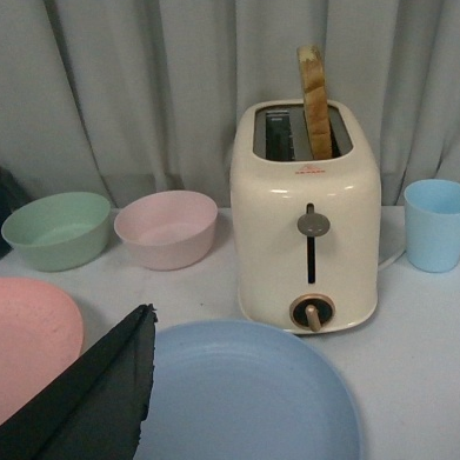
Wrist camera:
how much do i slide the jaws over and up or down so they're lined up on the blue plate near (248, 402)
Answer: 41 mm to the left and 255 mm down
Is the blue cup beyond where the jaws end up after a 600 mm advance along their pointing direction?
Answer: nope
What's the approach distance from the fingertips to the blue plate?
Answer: about 166 mm
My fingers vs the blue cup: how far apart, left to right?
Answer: 148 mm to the right
